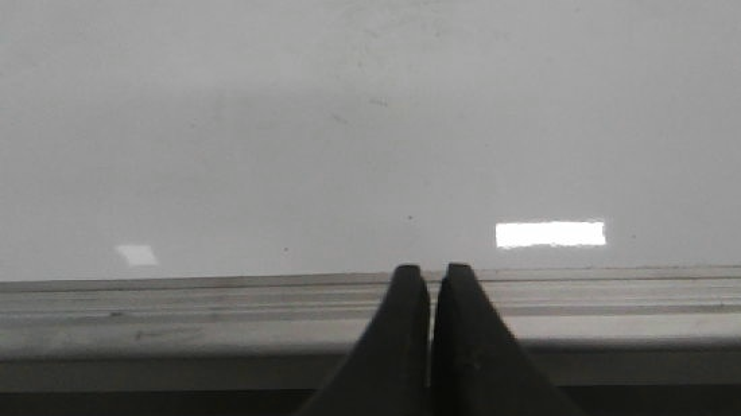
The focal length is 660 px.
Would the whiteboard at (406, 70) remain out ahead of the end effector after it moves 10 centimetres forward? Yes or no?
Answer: no
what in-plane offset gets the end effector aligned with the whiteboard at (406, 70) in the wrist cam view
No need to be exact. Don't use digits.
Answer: left one centimetre / up two centimetres
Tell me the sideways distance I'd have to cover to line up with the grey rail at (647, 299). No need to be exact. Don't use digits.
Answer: right six centimetres
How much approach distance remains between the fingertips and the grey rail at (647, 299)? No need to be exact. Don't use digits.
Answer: five centimetres
